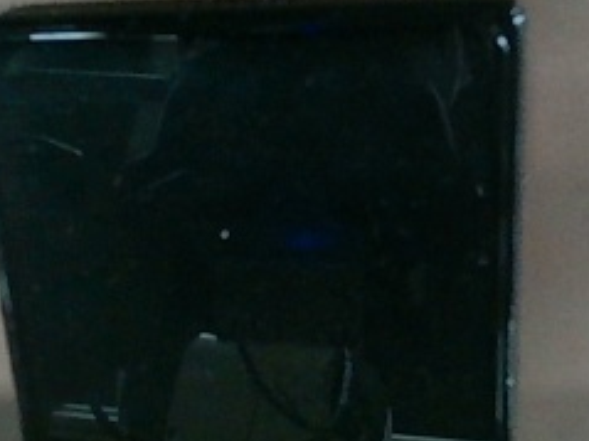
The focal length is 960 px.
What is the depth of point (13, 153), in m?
0.12
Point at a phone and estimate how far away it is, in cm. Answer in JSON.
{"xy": [252, 198], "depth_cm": 12.2}
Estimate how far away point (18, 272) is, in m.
0.13
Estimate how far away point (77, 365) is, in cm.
13.1
